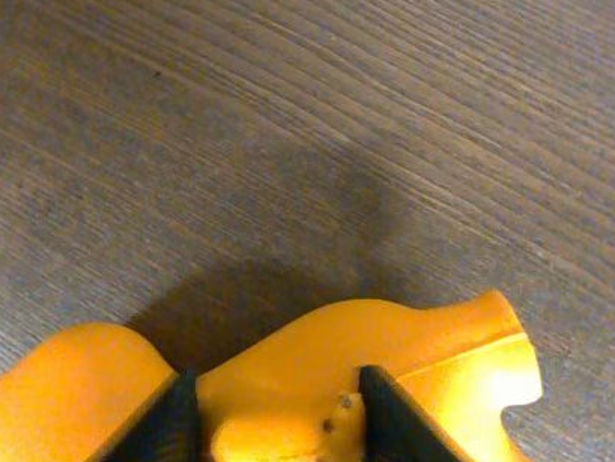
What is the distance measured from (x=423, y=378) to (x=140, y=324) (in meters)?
0.099

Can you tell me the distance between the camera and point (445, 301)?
16.8 centimetres

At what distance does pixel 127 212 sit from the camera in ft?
0.549

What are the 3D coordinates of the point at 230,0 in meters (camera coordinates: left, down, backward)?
(0.029, -0.086, -0.178)

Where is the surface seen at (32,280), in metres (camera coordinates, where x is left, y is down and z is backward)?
(0.095, 0.017, -0.163)

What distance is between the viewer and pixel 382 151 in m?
0.173

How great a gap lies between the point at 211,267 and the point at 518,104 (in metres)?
0.123

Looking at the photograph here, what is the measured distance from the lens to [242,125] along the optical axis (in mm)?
173

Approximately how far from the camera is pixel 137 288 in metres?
0.164

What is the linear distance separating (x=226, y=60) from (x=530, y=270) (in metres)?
0.130

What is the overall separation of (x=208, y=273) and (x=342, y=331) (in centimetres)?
6.8

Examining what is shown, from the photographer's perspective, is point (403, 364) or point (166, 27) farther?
point (166, 27)

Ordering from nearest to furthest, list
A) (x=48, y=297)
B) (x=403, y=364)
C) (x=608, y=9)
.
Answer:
(x=403, y=364), (x=48, y=297), (x=608, y=9)

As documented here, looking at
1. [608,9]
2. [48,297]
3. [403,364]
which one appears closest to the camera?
[403,364]

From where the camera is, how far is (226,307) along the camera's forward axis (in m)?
0.165

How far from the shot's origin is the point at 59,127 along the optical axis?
17.0 centimetres

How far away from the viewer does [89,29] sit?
175mm

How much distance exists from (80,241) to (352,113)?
106 mm

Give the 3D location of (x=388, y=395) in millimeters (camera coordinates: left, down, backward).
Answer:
(-13, 27, -81)

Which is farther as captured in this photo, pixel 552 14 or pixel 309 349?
pixel 552 14

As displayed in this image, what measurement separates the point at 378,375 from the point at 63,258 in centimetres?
12.4

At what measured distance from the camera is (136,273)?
165mm

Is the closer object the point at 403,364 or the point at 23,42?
the point at 403,364
